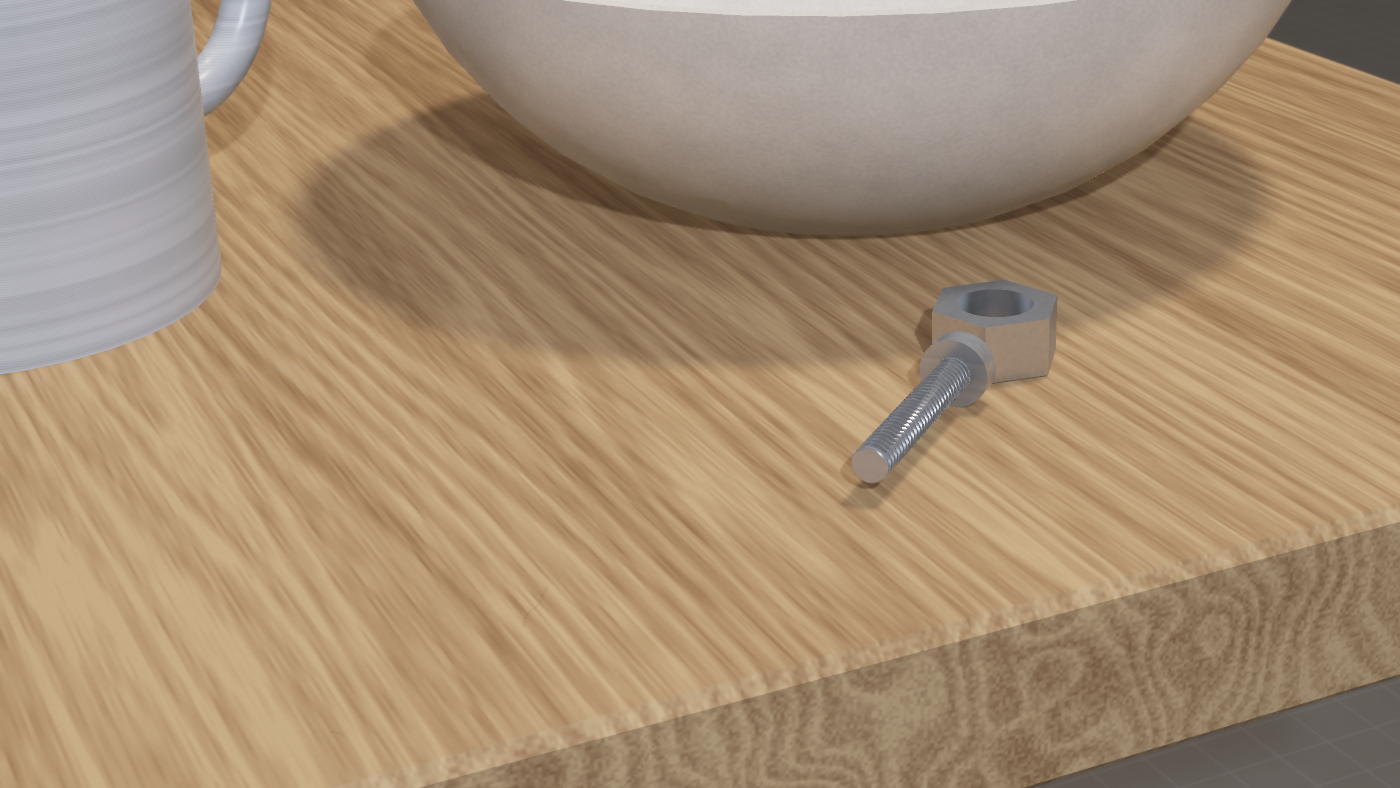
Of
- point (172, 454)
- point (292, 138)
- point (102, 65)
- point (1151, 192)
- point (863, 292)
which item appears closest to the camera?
point (172, 454)

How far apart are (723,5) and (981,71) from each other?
15.7 cm

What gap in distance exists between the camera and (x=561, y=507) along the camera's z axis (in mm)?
352

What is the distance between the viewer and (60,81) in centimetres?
39.5

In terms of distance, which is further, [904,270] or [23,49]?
[904,270]

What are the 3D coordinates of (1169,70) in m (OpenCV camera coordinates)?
(0.082, -0.056, 0.417)

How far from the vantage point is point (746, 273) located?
0.440m

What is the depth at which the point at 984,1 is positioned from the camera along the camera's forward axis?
0.541 meters

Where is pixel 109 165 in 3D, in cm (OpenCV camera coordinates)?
(-10.0, -3.9, 40.6)

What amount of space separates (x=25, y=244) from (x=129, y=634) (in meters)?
0.105

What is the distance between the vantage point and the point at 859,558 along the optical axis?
1.097 ft

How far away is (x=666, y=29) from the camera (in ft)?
1.302

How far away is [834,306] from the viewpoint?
0.423 m

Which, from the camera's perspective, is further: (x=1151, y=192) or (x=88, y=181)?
(x=1151, y=192)

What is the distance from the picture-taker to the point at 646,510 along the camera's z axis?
350 mm

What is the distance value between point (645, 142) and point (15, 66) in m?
0.108

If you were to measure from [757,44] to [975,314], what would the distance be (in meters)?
0.058
